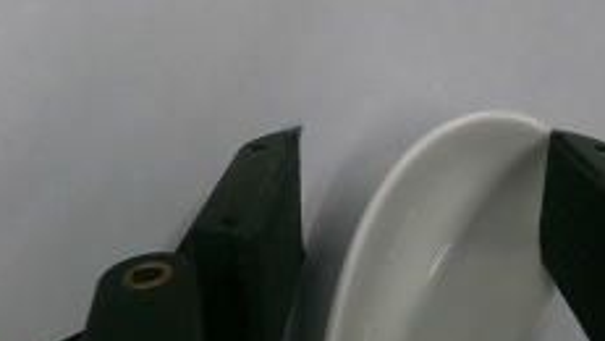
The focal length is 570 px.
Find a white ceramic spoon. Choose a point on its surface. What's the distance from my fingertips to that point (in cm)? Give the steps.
Where the fingertips would meet: at (426, 171), depth ≈ 11.2 cm
White ceramic spoon: at (446, 289), depth ≈ 9.0 cm
Ahead = object depth - fingertip depth = 9.0 - 11.2 = -2.2 cm
Right of the fingertips ≈ 0.1 cm
Down from the fingertips ≈ 1.8 cm
Distance = √(ahead² + right² + down²) = √((-2.2)² + 0.1² + 1.8²) = 2.8 cm
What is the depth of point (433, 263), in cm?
9.2
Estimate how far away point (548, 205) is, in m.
0.092
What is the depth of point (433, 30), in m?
0.138
